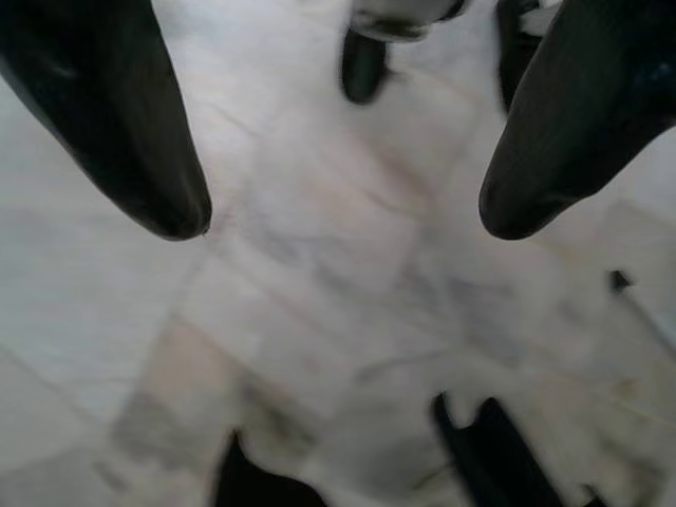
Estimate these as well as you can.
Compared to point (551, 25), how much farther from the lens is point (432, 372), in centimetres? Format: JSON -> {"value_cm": 67.5}
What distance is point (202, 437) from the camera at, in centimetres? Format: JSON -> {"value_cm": 72.8}
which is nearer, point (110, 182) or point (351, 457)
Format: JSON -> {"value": "point (110, 182)"}
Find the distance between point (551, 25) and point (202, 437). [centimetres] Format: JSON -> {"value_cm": 79.3}
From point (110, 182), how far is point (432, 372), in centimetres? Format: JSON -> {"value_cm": 74.3}
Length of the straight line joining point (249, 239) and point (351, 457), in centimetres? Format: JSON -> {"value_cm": 46.0}
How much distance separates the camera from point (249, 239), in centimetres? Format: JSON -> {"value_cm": 62.6}
